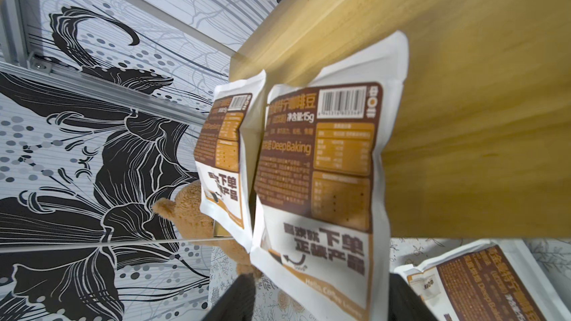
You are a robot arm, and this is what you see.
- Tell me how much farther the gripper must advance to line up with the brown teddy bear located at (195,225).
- 24.6 centimeters
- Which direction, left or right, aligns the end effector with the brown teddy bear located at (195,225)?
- Left
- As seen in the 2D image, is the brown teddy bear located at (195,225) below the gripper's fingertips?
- No
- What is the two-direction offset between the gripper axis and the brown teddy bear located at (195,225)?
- 22.3 centimeters to the left and 19.3 centimeters down
